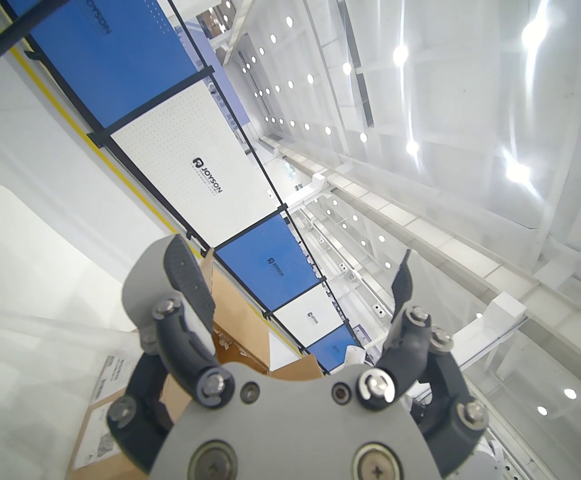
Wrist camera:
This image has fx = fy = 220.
Q1. Out of the spot at (440, 262) and the box at (237, 313), which one is the farther away?
Options: the spot at (440, 262) | the box at (237, 313)
A1. the spot at (440, 262)

Q2. I want the one farther from the camera, the spot at (322, 2) or the spot at (95, 461).
Options: the spot at (322, 2) | the spot at (95, 461)
A2. the spot at (322, 2)

Q3. Quick one: depth of the spot at (92, 61)?
Options: 154 cm | 733 cm | 71 cm | 336 cm
A3. 154 cm

Q4. What's the distance from my viewpoint to the spot at (437, 194)?
Options: 887 cm | 595 cm
A4. 887 cm

Q5. Check: the spot at (379, 209) nearer than 2000 cm to camera?
Options: No | Yes
A5. Yes

Q6. What's the camera depth reading for the spot at (381, 22)?
Options: 1459 cm | 2968 cm | 718 cm
A6. 718 cm

